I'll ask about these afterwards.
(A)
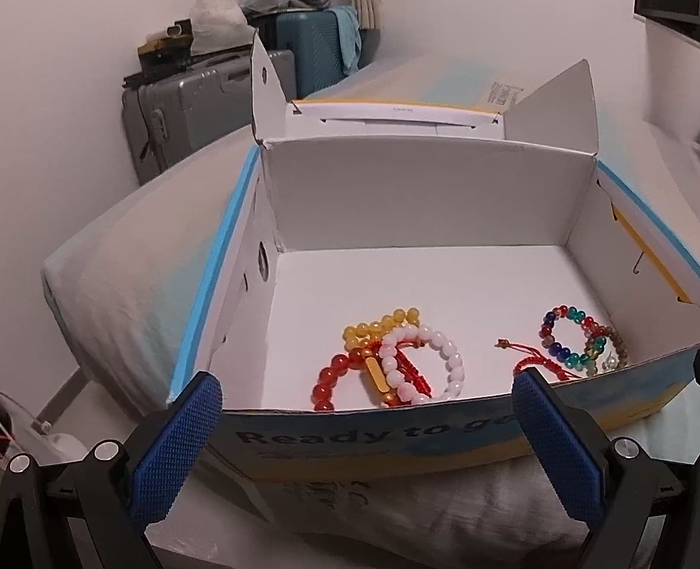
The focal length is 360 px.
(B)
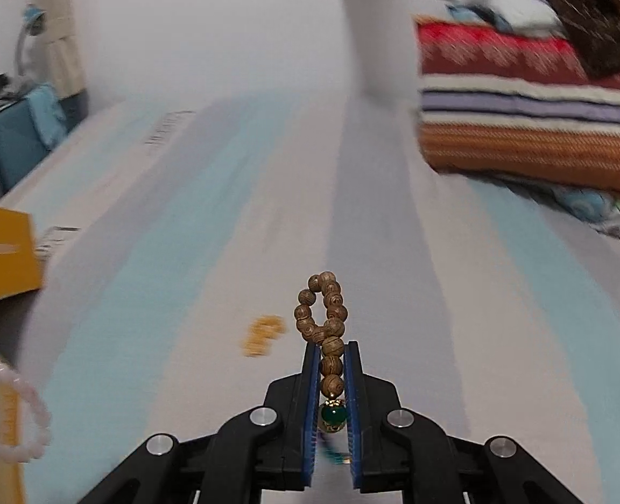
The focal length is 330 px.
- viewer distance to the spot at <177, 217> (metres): 0.537
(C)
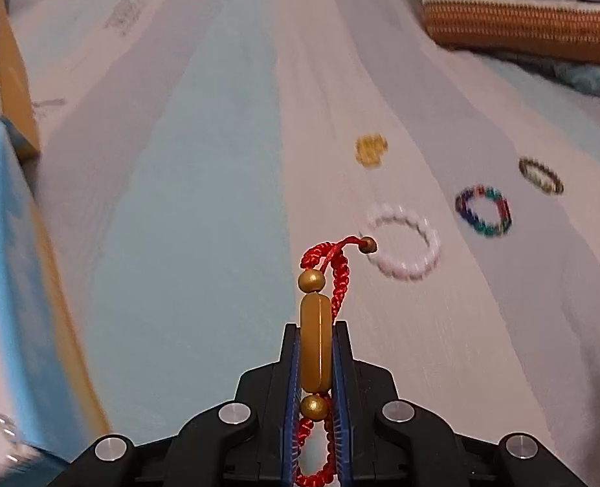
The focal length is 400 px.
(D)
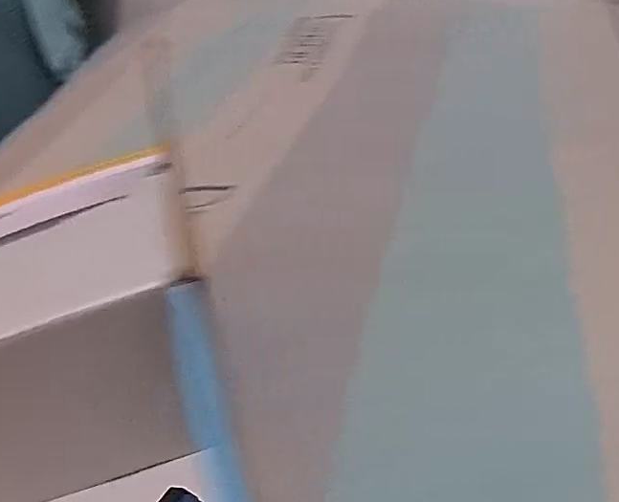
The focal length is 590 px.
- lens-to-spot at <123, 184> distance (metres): 0.490
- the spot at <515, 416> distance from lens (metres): 0.318
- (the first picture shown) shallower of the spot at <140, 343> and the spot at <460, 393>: spot at <460, 393>
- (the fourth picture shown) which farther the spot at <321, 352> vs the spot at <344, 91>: spot at <344, 91>
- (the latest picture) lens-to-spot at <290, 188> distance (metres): 0.602
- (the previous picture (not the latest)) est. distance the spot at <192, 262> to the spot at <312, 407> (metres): 0.206
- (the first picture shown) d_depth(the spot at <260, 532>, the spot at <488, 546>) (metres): 0.425
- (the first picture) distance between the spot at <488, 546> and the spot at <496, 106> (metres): 1.018
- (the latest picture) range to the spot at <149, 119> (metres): 0.845
